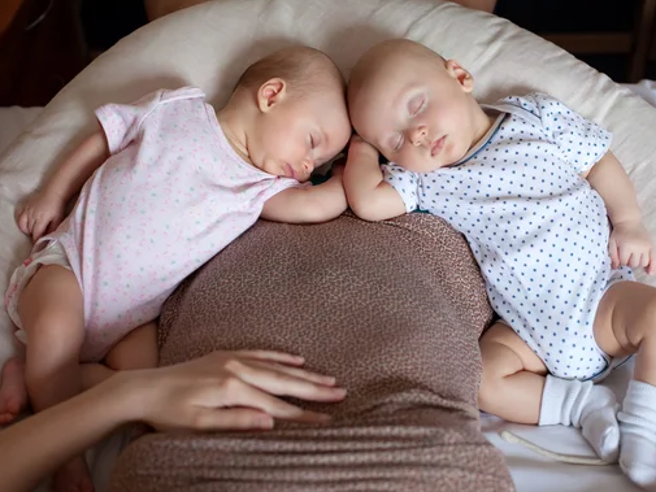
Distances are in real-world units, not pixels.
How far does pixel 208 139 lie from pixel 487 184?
1.35ft

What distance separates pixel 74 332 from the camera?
3.51 feet

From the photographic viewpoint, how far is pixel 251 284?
101 cm

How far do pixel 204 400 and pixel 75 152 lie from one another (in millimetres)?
552

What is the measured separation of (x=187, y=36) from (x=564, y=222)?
70cm

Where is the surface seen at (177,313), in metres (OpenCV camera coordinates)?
(-0.20, 0.09, 1.11)

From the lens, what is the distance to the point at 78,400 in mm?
898

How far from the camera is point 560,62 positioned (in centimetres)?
137

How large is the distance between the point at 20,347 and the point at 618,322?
817 millimetres

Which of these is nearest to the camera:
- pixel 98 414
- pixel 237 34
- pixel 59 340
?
pixel 98 414

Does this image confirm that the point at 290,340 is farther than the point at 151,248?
No

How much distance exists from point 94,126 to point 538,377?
2.56ft

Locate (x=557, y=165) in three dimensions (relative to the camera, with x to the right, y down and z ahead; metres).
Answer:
(0.34, -0.12, 1.21)

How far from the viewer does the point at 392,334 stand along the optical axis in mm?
928

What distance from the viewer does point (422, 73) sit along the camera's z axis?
1187 mm

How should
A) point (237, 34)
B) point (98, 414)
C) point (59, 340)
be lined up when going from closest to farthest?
point (98, 414) < point (59, 340) < point (237, 34)

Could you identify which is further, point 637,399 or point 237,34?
point 237,34

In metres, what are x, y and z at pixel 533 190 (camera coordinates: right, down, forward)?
(0.30, -0.08, 1.19)

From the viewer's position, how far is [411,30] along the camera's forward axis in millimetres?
1395

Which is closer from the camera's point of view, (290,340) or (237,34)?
(290,340)

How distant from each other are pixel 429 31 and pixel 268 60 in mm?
297

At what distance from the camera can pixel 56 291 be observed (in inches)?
42.6

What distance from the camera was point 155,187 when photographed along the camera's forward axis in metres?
1.14
